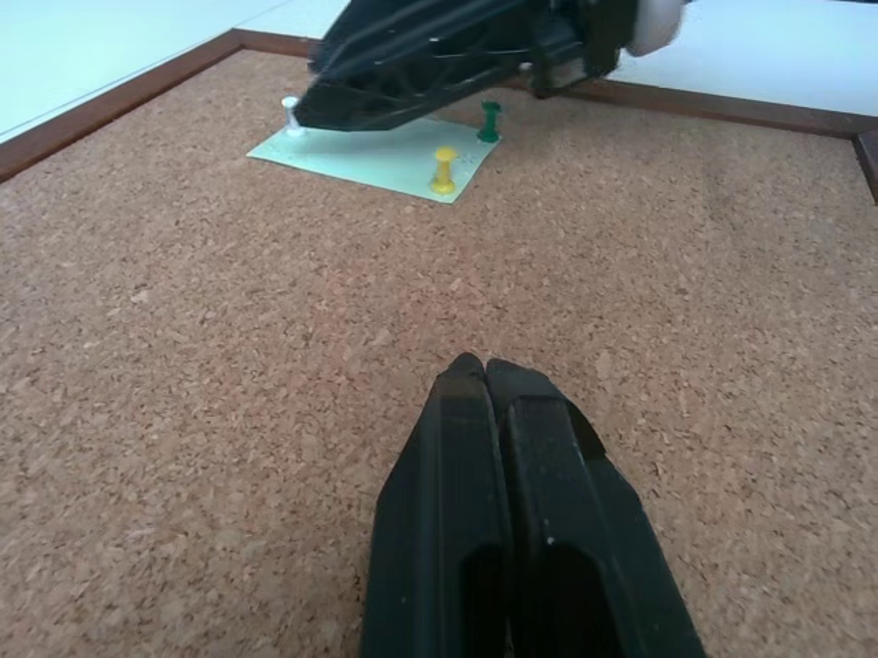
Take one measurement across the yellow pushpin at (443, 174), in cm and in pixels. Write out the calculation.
True span ≈ 1.4 cm
Endpoints: (442, 194), (446, 147)
Span in the image = √((446 - 442)² + (194 - 147)²) = 47 px
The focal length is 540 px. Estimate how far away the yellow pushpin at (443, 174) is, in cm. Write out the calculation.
Distance from the camera = focal length × true span / span in the image = 540 × 1.4 / 47 = 16.1 cm
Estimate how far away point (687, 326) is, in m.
0.125
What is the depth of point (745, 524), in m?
0.092
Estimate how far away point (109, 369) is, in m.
0.114
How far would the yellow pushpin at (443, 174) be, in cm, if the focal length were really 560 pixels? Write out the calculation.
Distance from the camera = focal length × true span / span in the image = 560 × 1.4 / 47 = 16.7 cm
